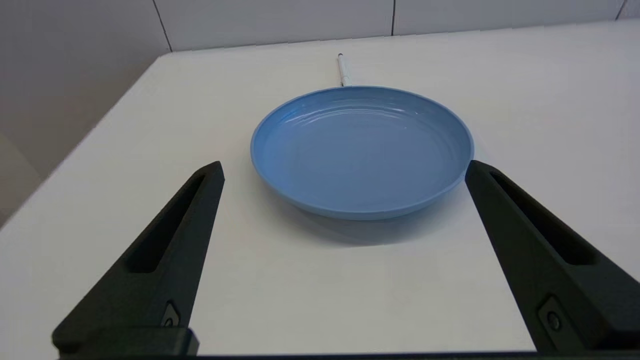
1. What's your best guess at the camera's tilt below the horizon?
Roughly 41 deg
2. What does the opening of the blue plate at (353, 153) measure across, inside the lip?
Roughly 8 inches
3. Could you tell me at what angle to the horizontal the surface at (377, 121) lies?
Roughly 5 deg
